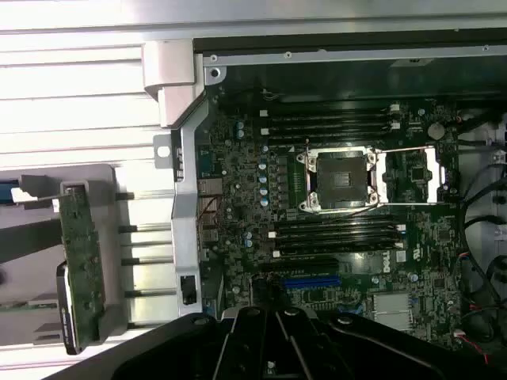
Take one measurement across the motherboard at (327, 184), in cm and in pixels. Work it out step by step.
True span ≈ 24.3 cm
Edges: (326, 102), (329, 310)
Span in pixels = √((329 − 326)² + (310 − 102)²) = 208 px
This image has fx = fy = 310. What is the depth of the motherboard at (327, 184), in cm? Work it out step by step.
Distance from the camera = focal length × true span / span in pixels = 310 × 24.3 / 208 = 36.2 cm
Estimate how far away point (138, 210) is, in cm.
37.5
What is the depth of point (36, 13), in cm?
36.4
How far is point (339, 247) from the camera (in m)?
0.36
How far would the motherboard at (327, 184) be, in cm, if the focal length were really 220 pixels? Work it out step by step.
Distance from the camera = focal length × true span / span in pixels = 220 × 24.3 / 208 = 25.7 cm
